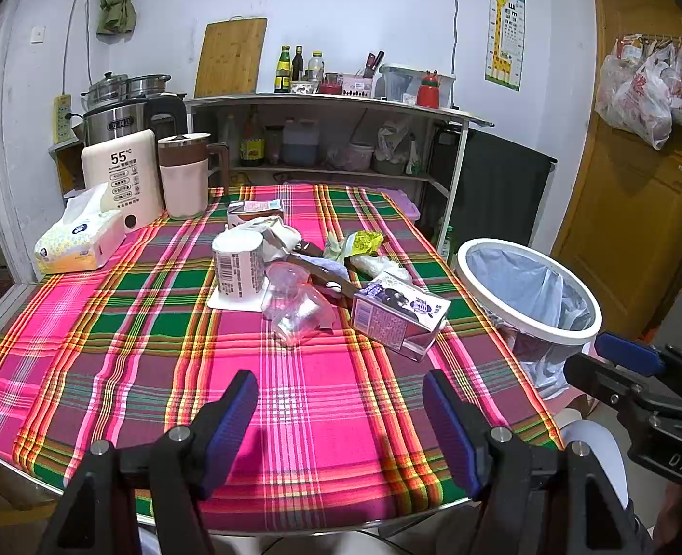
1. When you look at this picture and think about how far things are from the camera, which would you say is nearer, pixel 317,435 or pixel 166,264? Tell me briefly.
Pixel 317,435, I think.
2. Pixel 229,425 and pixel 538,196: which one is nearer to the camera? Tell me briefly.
Looks like pixel 229,425.
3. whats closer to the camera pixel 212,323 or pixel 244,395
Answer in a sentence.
That's pixel 244,395.
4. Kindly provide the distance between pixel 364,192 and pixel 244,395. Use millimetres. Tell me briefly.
539 mm
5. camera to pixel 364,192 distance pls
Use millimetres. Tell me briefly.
585 mm.
